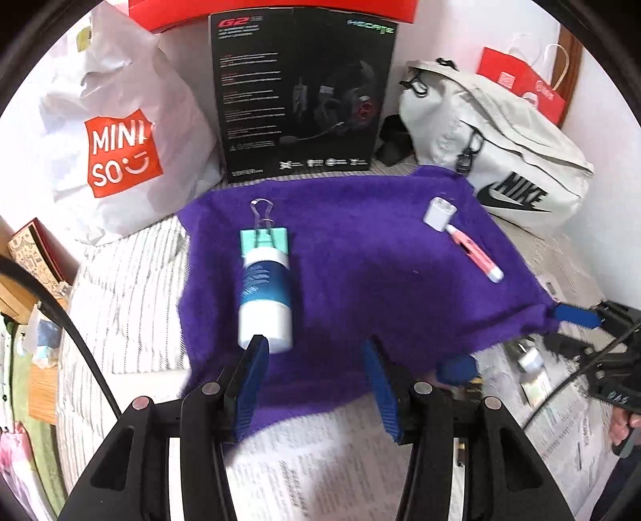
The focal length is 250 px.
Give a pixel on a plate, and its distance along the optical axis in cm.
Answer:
not in frame
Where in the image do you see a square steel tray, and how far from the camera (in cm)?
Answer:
not visible
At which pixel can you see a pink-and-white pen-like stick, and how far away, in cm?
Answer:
column 475, row 255, 23.3 cm
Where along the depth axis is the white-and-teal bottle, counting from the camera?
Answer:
approximately 16.3 cm
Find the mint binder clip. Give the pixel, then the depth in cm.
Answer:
column 265, row 239, 21.9 cm
